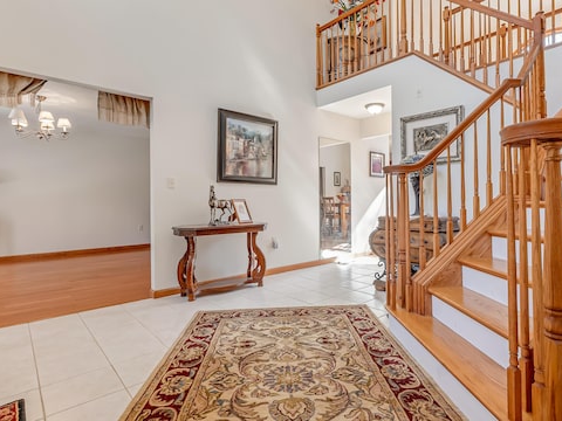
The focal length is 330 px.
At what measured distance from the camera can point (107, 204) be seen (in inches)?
277

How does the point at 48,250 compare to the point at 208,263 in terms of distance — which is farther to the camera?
the point at 48,250

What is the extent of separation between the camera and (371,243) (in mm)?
3356

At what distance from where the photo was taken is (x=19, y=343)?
238 cm

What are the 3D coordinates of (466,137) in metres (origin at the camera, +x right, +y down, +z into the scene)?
(1.93, -0.76, 3.22)

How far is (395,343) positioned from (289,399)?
0.88 m

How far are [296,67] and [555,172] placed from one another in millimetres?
4320

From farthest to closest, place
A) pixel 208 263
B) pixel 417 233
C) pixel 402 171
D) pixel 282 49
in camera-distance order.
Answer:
pixel 282 49 → pixel 208 263 → pixel 417 233 → pixel 402 171

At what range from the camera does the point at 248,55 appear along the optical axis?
13.6 feet

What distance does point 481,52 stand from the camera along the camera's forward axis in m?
3.12

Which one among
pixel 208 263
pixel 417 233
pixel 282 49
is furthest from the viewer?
pixel 282 49

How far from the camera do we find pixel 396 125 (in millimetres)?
3892

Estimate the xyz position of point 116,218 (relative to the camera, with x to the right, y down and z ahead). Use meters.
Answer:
(-3.39, 0.16, 7.15)

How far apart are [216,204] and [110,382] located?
7.19 feet

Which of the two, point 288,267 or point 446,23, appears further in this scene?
point 288,267

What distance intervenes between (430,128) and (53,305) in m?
4.22

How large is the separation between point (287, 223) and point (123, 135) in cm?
445

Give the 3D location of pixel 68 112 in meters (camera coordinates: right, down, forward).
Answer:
(-3.33, -1.55, 5.51)

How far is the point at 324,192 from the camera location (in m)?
8.88

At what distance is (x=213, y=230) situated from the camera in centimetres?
336

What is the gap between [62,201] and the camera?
651cm

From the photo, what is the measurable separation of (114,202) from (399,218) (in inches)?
256

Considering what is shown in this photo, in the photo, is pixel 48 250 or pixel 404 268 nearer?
pixel 404 268
